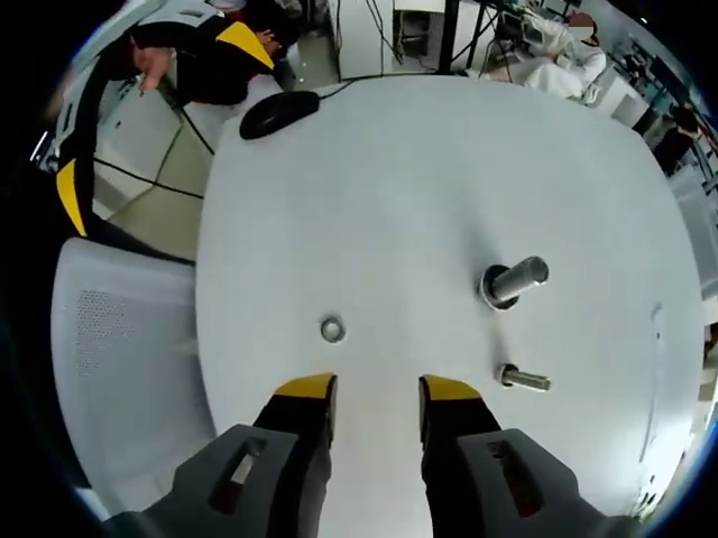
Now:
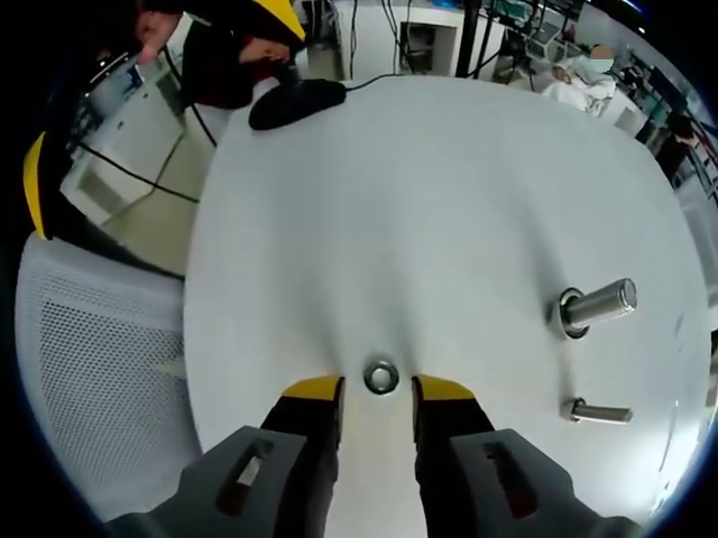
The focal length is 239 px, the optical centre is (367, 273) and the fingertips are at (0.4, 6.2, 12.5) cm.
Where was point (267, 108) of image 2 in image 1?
[254, 119]
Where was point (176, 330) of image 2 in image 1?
[190, 311]
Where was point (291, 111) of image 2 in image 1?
[274, 121]
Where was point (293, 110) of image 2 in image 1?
[276, 120]
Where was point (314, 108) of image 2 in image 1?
[294, 117]
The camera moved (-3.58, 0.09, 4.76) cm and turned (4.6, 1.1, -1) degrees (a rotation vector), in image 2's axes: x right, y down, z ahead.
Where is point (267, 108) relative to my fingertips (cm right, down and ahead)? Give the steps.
Same point in image 1: (254, 119)
Lens distortion: noticeable, but triangulation still works here
With the camera's turn undone = (254, 119) rotated by (-4.6, -1.1, 1) degrees = (256, 142)
Shift in y = 142 − 108 = 34 px
Pixels from centre = 142 − 273 = -131 px
Depth = (focal length × move down − pixels from centre × move ahead) ÷ shift = (239 × 0.09 − (-131) × 4.76) ÷ 34 = (21.51 − (-623.56)) ÷ 34 = 645.07 ÷ 34 = 19.0 cm
Right of the camera ≈ -10.4 cm
Down from the camera ≈ -17.4 cm
From the fingertips = (right, down, depth) − fingertips = (-10.4, -17.4, 19.0) − (0.4, 6.2, 12.5) = (-10.8, -23.6, 6.5) cm
Between the fingers? no
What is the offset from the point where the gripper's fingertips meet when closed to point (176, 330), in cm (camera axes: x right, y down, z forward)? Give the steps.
Same point in image 1: (190, 311)
Lens distortion: too large to triangulate
Depth by eye ≈ 13.9 cm
Right of the camera ≈ -14.9 cm
Down from the camera ≈ 4.4 cm
From the fingertips = (right, down, depth) − fingertips = (-14.9, 4.4, 13.9) − (0.4, 6.2, 12.5) = (-15.3, -1.8, 1.4) cm
Between the fingers? no
